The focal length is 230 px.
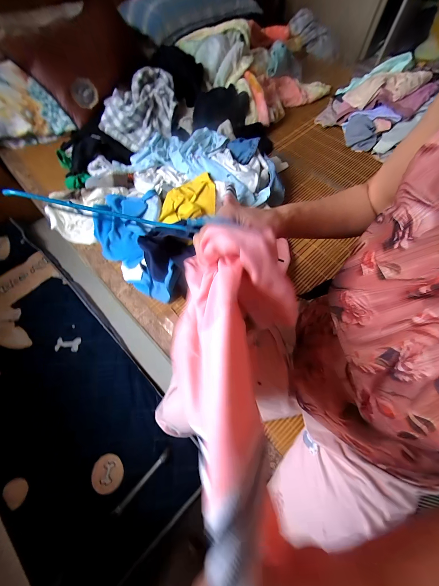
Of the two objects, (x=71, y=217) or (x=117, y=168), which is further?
(x=117, y=168)

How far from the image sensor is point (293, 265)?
24.97 inches

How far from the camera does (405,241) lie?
0.221m

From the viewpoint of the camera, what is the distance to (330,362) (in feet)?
1.131

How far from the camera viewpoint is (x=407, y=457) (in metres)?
0.291

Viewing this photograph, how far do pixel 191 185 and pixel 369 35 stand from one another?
2387mm

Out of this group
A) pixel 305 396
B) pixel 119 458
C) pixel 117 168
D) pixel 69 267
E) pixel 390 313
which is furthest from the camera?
pixel 69 267

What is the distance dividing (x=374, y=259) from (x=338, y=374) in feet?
0.559

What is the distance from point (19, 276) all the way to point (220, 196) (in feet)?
3.704

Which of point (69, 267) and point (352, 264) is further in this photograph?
point (69, 267)

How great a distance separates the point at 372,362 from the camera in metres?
0.283

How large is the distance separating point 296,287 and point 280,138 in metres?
0.606

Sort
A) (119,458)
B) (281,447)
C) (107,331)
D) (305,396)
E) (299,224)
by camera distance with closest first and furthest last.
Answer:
(299,224) < (305,396) < (281,447) < (119,458) < (107,331)

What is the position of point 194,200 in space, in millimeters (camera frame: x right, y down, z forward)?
(-69, -254, 623)

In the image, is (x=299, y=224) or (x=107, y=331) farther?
(x=107, y=331)

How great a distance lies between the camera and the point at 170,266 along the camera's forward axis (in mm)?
547

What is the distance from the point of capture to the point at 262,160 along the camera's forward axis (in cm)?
67.5

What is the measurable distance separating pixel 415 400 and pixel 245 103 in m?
0.949

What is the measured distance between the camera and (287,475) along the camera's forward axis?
1.335ft

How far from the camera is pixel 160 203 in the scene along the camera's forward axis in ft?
2.084

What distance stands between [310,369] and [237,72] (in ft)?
3.353

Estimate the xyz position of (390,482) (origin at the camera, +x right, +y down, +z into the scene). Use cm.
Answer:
(26.3, 29.1, 34.9)

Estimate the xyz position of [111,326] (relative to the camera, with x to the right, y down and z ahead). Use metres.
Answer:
(-0.499, 0.156, 1.053)
